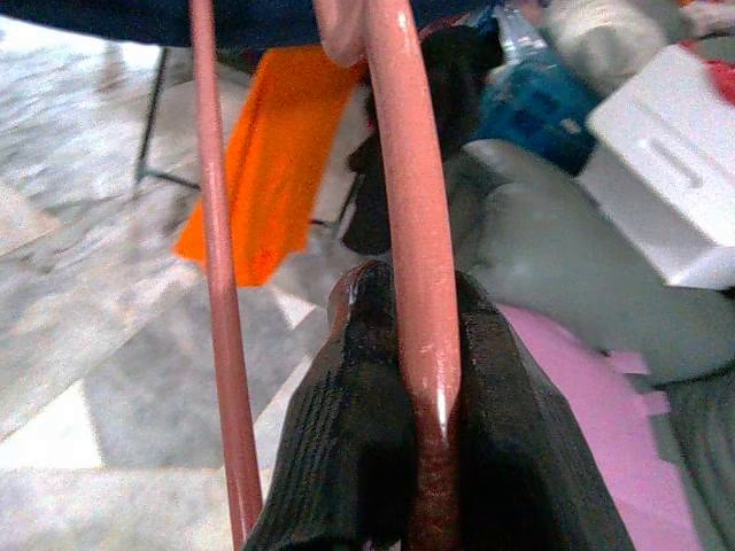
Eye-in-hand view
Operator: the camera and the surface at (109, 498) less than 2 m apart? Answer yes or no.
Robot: yes
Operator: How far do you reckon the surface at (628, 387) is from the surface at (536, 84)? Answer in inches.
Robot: 24.8 in
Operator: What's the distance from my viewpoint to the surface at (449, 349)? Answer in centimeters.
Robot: 6.4 cm
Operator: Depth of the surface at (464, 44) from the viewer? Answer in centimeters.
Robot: 76.3 cm
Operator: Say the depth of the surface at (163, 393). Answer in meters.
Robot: 0.873 m
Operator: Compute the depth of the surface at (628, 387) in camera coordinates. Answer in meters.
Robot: 0.840 m
